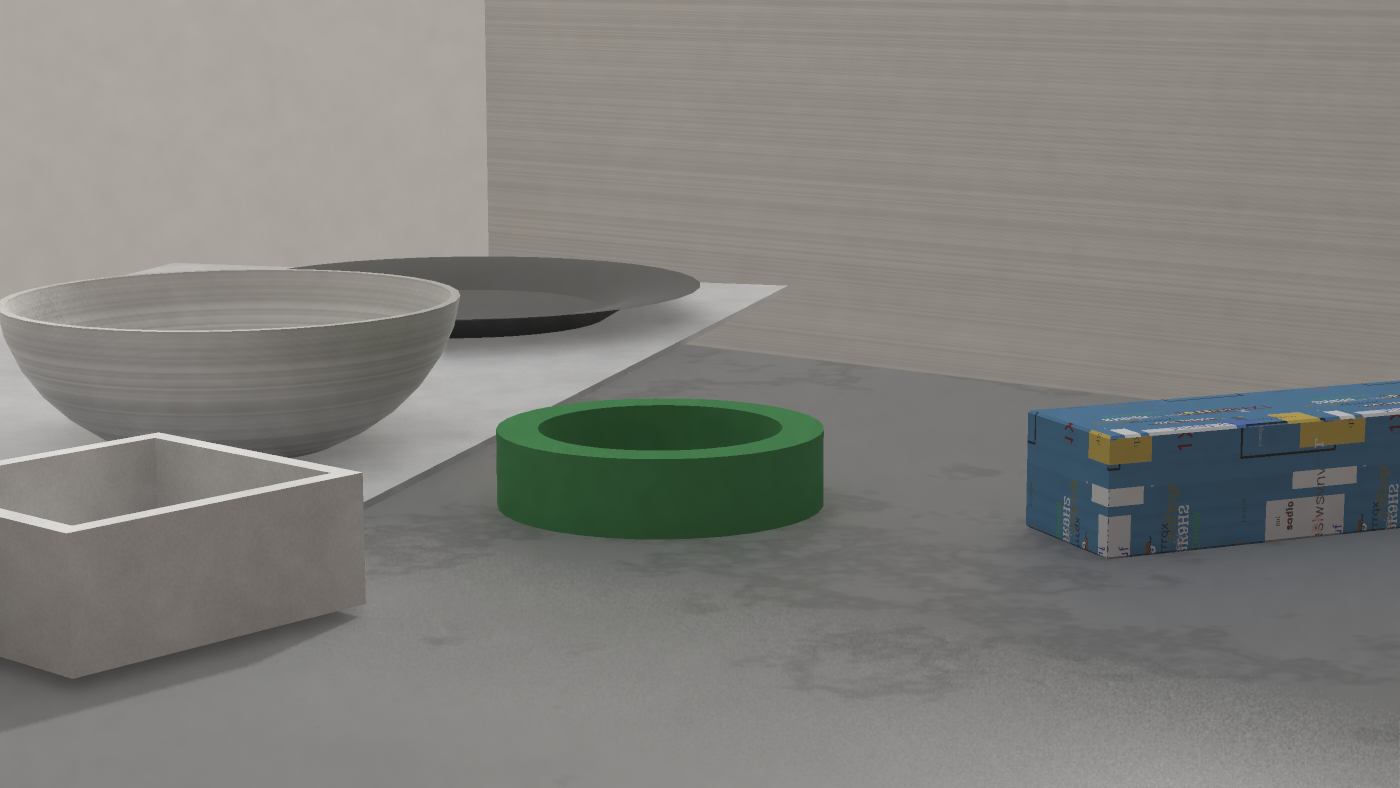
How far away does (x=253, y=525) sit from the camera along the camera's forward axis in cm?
64.7

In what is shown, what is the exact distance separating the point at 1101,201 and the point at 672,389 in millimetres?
373

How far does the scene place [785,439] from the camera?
78.7 centimetres

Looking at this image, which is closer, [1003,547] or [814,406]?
[1003,547]

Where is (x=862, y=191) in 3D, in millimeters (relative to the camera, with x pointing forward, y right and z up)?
(1393, 87, 108)

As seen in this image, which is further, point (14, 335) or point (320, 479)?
point (14, 335)

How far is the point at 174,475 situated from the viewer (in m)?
0.716

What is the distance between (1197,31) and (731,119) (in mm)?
288

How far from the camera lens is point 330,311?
0.952m

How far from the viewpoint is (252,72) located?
181.15 inches

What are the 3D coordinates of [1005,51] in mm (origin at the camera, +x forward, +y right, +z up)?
(1327, 156, 175)

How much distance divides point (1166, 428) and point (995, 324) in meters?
0.614

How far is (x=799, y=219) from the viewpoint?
142.1 centimetres

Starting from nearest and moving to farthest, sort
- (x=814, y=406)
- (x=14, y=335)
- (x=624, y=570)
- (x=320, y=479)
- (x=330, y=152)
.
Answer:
(x=320, y=479), (x=624, y=570), (x=14, y=335), (x=814, y=406), (x=330, y=152)

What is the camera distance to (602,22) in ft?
4.877

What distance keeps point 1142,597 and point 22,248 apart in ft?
12.712

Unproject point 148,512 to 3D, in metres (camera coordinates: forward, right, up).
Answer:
(0.626, -0.133, -0.029)

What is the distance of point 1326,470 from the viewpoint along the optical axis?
2.495 ft

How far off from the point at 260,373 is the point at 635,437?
12.2 cm

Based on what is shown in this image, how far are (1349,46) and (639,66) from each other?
0.427 m

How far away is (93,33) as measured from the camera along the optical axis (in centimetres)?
438.6

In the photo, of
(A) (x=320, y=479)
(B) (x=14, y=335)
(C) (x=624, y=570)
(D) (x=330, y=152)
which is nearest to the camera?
(A) (x=320, y=479)

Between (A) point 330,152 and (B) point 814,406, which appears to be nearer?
(B) point 814,406
